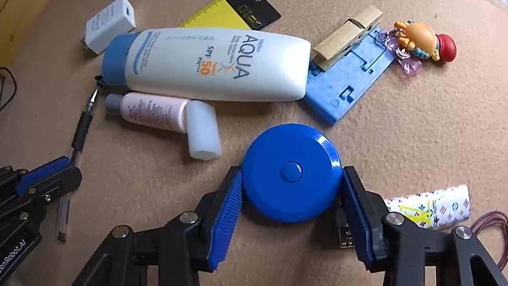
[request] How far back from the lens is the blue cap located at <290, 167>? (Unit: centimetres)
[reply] ~11.2 cm
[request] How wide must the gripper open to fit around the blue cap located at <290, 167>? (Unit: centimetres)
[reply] ~4.8 cm
